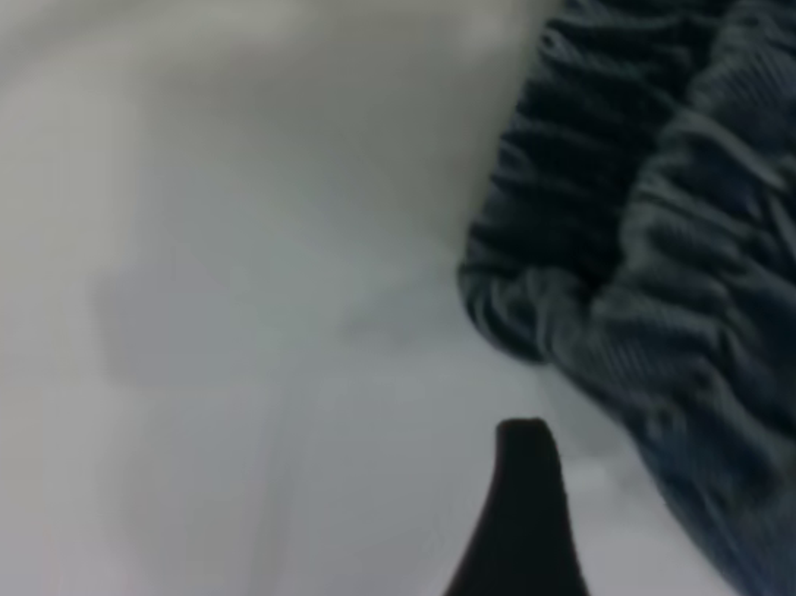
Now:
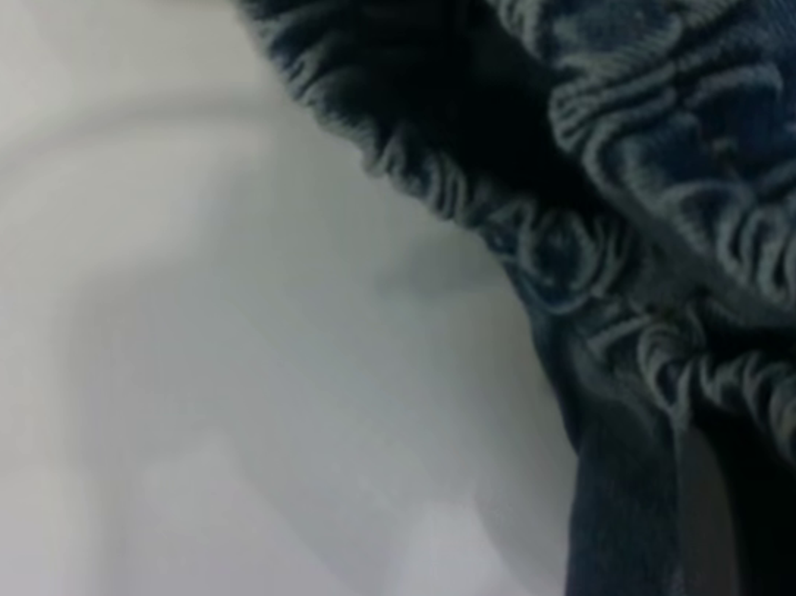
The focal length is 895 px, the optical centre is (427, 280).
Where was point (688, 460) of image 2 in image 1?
on the gripper
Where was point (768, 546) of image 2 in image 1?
on the gripper
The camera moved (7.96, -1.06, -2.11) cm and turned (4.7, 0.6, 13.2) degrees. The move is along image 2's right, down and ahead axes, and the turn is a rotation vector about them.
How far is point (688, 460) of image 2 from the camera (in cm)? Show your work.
Match in image 1: it moves with the camera, so can't triangulate
Estimated depth: about 11.6 cm
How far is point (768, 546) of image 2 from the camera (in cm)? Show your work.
Match in image 1: it moves with the camera, so can't triangulate
Estimated depth: about 9.2 cm
